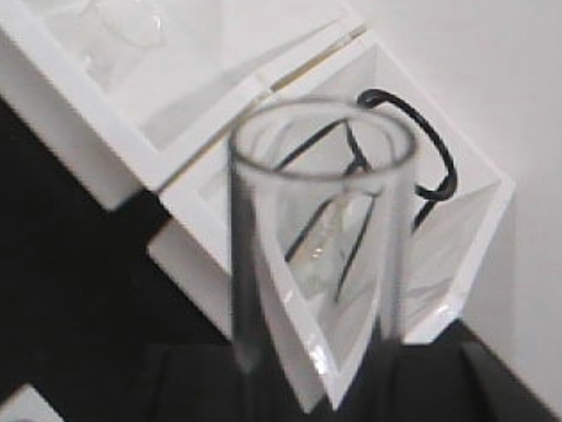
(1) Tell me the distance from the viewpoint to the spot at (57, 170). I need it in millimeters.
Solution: 510 millimeters
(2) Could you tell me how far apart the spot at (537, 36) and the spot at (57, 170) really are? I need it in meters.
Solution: 0.325 meters
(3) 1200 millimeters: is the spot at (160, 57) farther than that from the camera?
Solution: no
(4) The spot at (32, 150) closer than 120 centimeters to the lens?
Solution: yes
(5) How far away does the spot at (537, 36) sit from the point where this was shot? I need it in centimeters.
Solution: 58.7 centimeters
